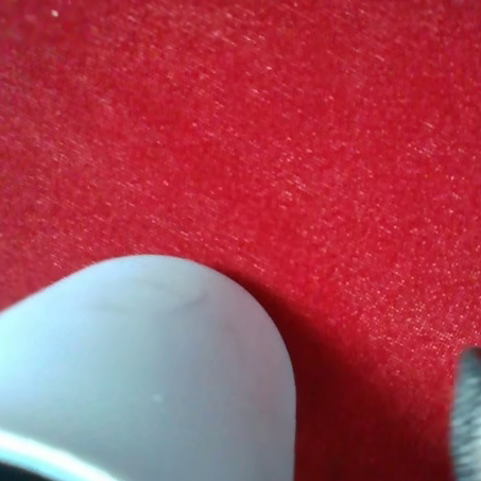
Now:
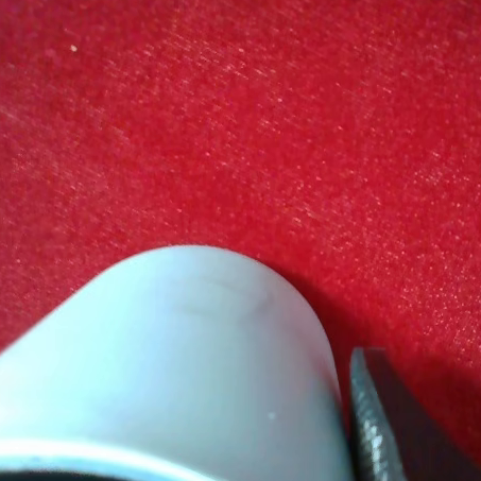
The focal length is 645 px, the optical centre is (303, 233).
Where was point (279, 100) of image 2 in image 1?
[268, 68]
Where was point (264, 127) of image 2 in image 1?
[253, 97]
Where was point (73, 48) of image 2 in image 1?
[55, 13]
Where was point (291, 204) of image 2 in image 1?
[281, 177]
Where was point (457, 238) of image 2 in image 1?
[450, 212]
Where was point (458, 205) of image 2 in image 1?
[452, 178]
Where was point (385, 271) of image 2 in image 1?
[377, 246]
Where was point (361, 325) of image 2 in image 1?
[352, 301]
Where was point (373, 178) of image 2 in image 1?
[365, 150]
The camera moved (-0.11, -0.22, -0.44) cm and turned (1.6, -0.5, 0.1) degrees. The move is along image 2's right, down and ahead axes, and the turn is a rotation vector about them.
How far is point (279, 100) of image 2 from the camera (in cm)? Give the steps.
Match in image 1: (268, 68)
Lens distortion: small
Without the rotation = (268, 68) rotated by (-1.6, 0.5, -0.1) degrees = (274, 87)
Parallax in y = 87 − 100 = -13 px
Pixels from centre = 87 − 233 = -146 px
Depth = (focal length × move down − pixels from centre × move ahead) / parallax = (645 × (-0.22) − (-146) × (-0.44)) / (-13) = (-141.9 − 64.24) / (-13) = -206.14 / (-13) = 15.9 cm
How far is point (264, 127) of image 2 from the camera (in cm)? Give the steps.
Match in image 1: (253, 97)
Lens distortion: small
Without the rotation = (253, 97) rotated by (-1.6, 0.5, -0.1) degrees = (259, 116)
Parallax in y = 116 − 127 = -11 px
Pixels from centre = 116 − 233 = -117 px
Depth = (focal length × move down − pixels from centre × move ahead) / parallax = (645 × (-0.22) − (-117) × (-0.44)) / (-11) = (-141.9 − 51.48) / (-11) = -193.38 / (-11) = 17.6 cm
